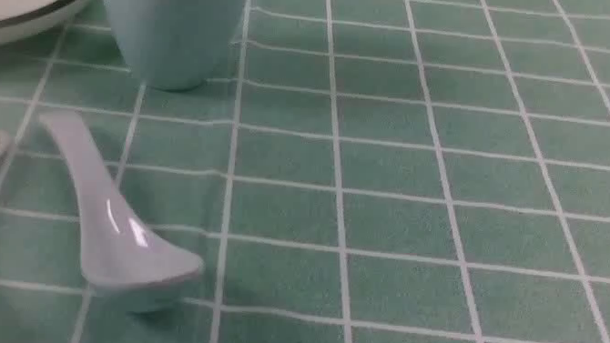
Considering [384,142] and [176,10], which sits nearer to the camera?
[176,10]

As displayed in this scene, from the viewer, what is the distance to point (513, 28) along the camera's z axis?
520 mm

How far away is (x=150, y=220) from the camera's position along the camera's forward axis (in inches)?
13.13

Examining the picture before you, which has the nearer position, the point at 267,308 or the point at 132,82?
the point at 267,308

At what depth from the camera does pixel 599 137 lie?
0.436 metres

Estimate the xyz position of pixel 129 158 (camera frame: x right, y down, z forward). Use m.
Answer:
(-0.078, -0.006, 0.366)

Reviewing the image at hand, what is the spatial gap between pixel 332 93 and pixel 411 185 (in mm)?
77

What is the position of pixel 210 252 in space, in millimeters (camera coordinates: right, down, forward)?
(-37, 32, 326)

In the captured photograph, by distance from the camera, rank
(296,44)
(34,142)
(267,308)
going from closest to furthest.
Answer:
(267,308), (34,142), (296,44)

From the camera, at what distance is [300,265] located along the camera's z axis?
328 mm

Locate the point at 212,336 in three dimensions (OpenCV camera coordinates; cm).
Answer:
(-3.3, 5.9, 29.1)

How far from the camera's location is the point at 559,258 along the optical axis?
356 millimetres

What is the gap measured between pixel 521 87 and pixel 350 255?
0.178 metres

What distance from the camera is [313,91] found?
17.01 inches

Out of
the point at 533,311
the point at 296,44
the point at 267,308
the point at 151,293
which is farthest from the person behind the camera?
the point at 296,44

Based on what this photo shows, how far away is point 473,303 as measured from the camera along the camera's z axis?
0.327 meters

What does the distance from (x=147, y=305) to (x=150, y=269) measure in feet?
0.046

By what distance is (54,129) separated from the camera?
35.2 cm

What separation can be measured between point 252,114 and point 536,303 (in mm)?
160

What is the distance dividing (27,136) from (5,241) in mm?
70

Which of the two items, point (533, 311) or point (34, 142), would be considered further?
point (34, 142)

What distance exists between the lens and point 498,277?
1.119 feet

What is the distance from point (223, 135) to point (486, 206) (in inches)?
4.88
